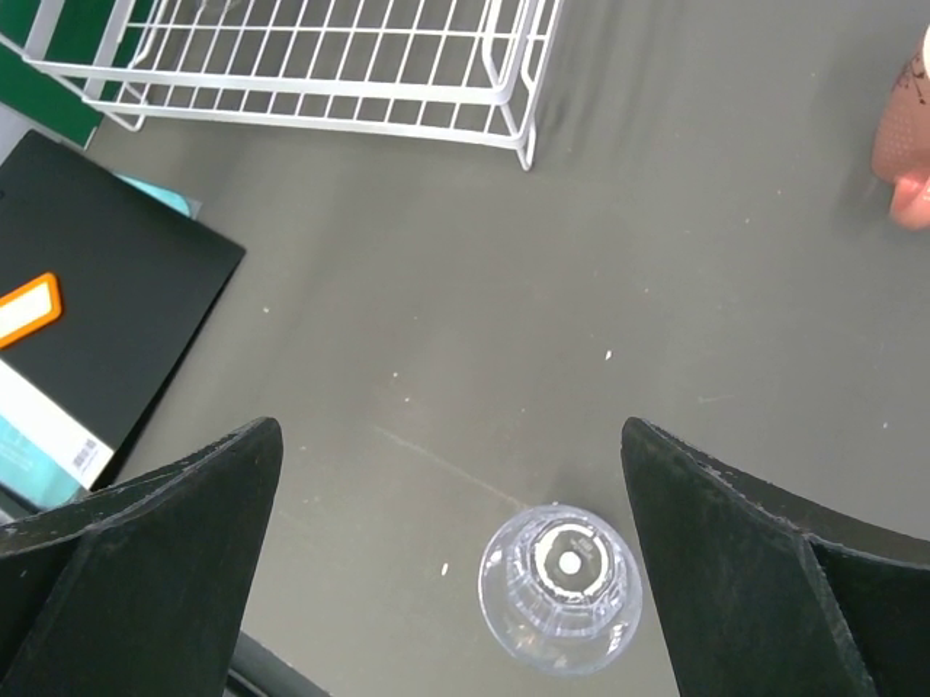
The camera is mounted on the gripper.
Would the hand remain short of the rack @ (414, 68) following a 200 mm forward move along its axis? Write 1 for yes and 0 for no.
1

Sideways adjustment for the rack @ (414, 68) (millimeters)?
Left by 36 mm.

